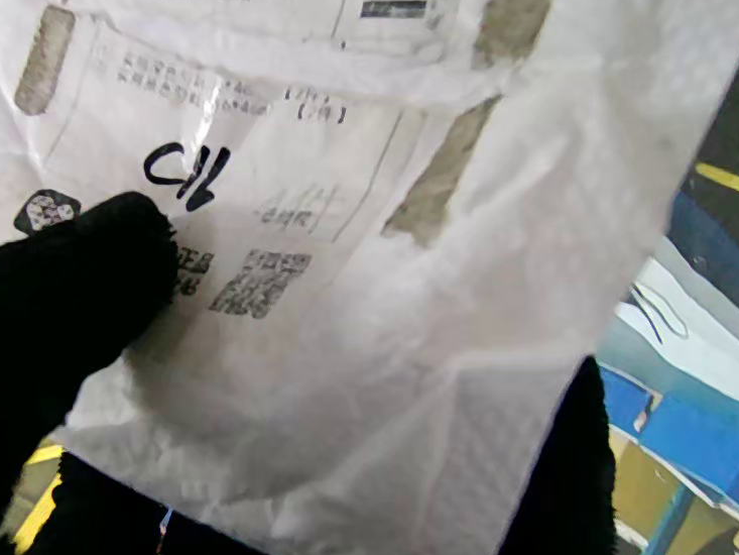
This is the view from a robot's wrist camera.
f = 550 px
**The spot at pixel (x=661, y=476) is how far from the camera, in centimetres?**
Around 40.4 centimetres.

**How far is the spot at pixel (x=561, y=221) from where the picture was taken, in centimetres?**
Around 8.6 centimetres.

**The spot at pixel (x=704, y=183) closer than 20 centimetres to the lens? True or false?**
False.

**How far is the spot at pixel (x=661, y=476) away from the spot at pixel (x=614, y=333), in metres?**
Around 0.103 metres.

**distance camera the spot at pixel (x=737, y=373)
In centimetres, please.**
Around 43.0 centimetres.

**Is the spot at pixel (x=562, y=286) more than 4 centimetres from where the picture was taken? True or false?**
True.

